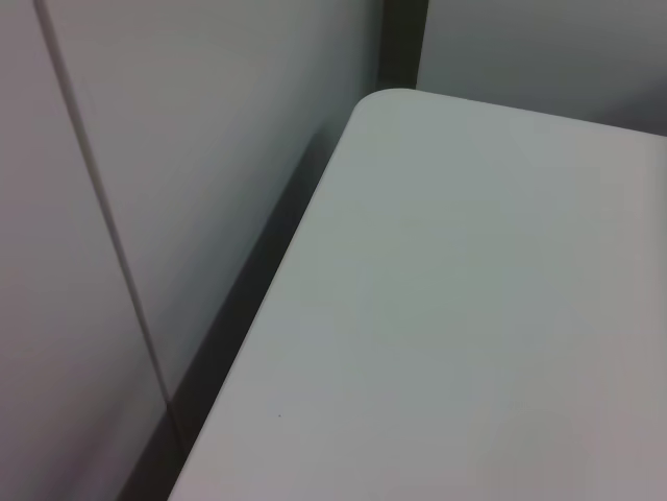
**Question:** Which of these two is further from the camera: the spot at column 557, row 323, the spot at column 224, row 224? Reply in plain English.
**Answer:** Of the spot at column 557, row 323 and the spot at column 224, row 224, the camera is farther from the spot at column 224, row 224.

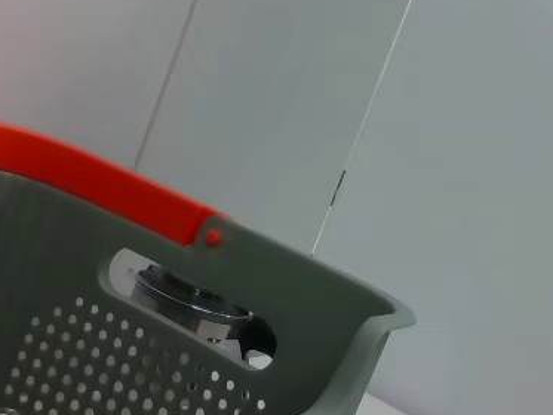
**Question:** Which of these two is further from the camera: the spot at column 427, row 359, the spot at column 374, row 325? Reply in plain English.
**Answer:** Of the spot at column 427, row 359 and the spot at column 374, row 325, the camera is farther from the spot at column 427, row 359.

